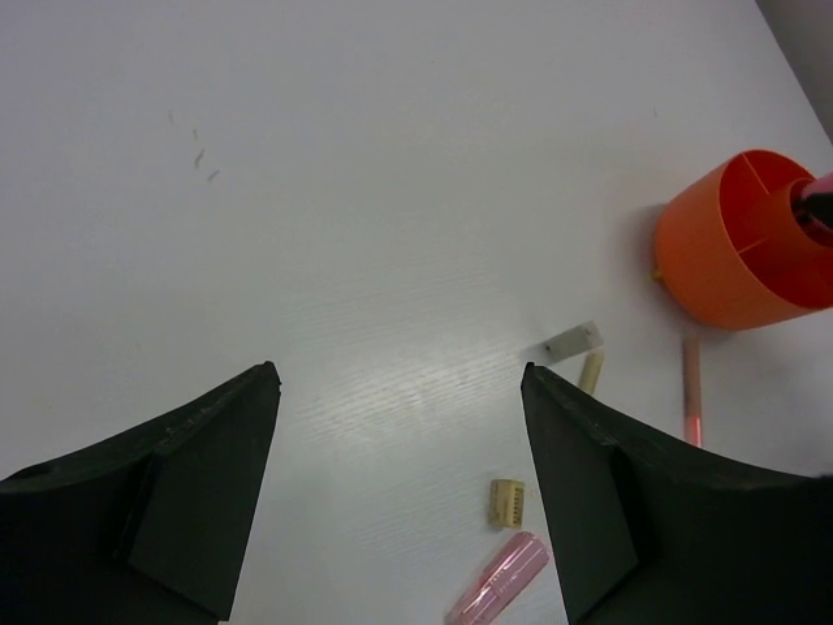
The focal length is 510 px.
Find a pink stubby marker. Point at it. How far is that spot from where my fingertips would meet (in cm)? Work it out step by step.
Where the fingertips would meet: pixel (398, 376), depth: about 14.9 cm
Pink stubby marker: pixel (522, 559), depth: about 36.2 cm
Ahead = object depth - fingertip depth = 36.2 - 14.9 = 21.3 cm
Right of the fingertips: about 7.9 cm
Down from the fingertips: about 15.7 cm
Total distance = sqrt(ahead^2 + right^2 + down^2) = sqrt(21.3^2 + 7.9^2 + 15.7^2) = 27.6 cm
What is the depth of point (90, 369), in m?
0.320
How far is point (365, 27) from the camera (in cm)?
46.7
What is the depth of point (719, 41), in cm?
63.2
